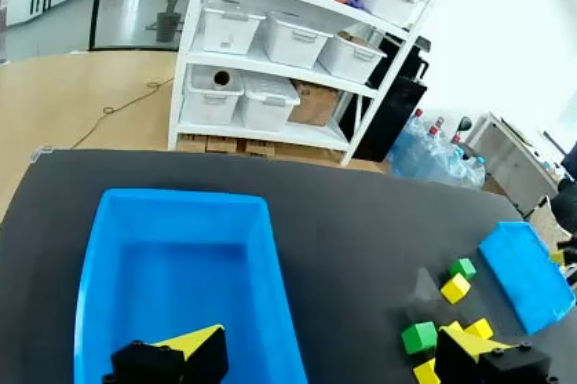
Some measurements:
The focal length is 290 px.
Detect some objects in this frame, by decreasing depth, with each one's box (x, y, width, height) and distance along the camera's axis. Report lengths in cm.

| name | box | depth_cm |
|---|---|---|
| large plastic water bottle | [388, 109, 39, 56] | 189.4 |
| white storage shelf | [178, 114, 170, 37] | 177.8 |
| cardboard box | [288, 80, 51, 47] | 164.2 |
| clear plastic storage bin | [241, 73, 59, 58] | 141.2 |
| clear plastic storage bin | [319, 34, 68, 50] | 136.7 |
| clear plastic storage bin | [182, 66, 62, 59] | 129.0 |
| white storage shelf | [187, 33, 190, 65] | 119.4 |
| clear plastic storage bin | [264, 11, 69, 58] | 118.0 |
| clear plastic storage bin | [202, 0, 64, 55] | 104.1 |
| green cube | [449, 257, 27, 24] | 43.0 |
| small blue plastic tray | [479, 222, 97, 112] | 41.5 |
| yellow cube | [441, 274, 30, 30] | 39.7 |
| yellow cube | [464, 318, 29, 21] | 35.1 |
| green cube | [402, 322, 36, 33] | 30.8 |

